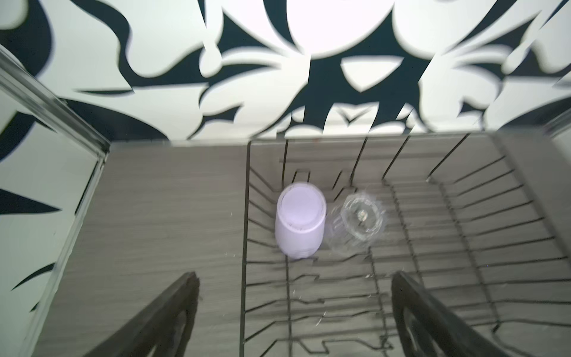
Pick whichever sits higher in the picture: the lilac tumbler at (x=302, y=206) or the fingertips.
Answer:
the lilac tumbler at (x=302, y=206)
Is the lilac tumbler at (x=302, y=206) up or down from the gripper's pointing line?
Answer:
down
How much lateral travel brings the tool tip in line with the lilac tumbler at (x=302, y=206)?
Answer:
0.6 in right
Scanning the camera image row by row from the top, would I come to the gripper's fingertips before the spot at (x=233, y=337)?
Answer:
yes
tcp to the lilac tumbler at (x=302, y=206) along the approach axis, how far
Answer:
5.4 in
